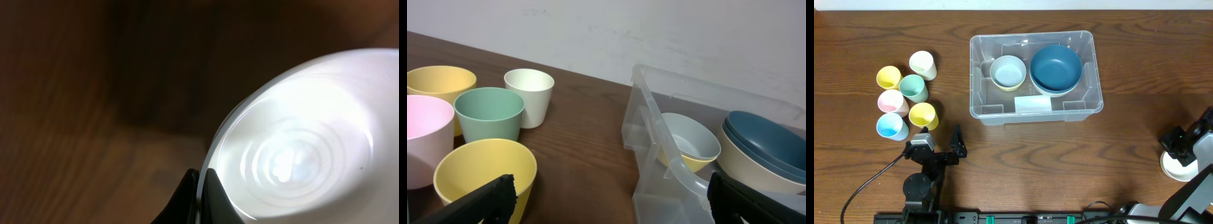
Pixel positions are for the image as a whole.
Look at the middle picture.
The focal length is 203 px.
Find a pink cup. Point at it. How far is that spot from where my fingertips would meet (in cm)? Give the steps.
Where the fingertips would meet: pixel (605, 184), depth ≈ 9.5 cm
Pink cup: pixel (426, 137), depth ≈ 18.6 cm
Ahead = object depth - fingertip depth = 18.6 - 9.5 = 9.1 cm
Right of the fingertips ≈ -16.8 cm
Down from the fingertips ≈ -1.1 cm
Distance = √(ahead² + right² + down²) = √(9.1² + (-16.8)² + (-1.1)²) = 19.1 cm
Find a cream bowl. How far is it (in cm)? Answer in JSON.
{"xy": [747, 164], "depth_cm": 31.5}
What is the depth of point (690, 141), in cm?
39.1
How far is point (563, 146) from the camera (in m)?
0.34
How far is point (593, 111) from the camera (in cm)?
45.0
